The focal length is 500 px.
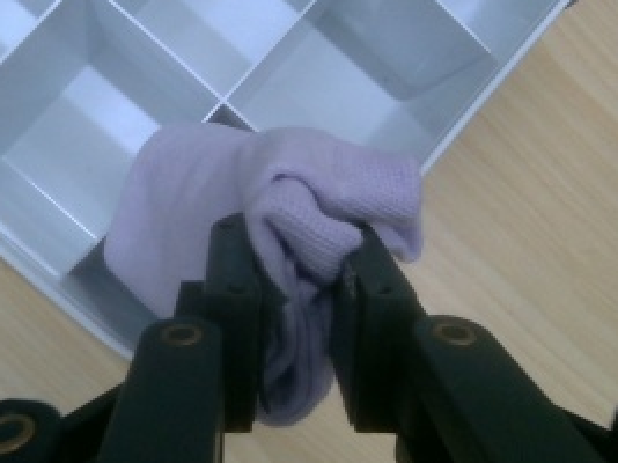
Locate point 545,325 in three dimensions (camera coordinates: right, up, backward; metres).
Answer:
(0.111, -0.045, -0.258)

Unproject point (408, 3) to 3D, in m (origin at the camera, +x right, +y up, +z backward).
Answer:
(0.038, 0.089, -0.200)

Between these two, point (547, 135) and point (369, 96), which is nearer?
point (369, 96)

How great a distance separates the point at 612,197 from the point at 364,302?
23.8 centimetres

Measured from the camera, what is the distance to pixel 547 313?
10.17 inches

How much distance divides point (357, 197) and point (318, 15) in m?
0.146

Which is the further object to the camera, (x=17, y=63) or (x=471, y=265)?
(x=471, y=265)

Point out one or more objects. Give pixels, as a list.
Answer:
- lilac cloth (269,209)

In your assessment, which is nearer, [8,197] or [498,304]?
[8,197]

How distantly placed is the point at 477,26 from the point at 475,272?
0.114 metres

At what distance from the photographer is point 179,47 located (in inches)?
8.46

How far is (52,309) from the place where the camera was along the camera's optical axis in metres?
0.202

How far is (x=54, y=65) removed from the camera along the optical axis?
0.591 ft

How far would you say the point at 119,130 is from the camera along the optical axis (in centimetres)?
20.8

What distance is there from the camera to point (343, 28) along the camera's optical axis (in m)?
0.232

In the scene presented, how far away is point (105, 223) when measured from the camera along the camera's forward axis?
0.206 meters

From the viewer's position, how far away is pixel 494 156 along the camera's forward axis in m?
0.253

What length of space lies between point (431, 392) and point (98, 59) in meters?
0.197
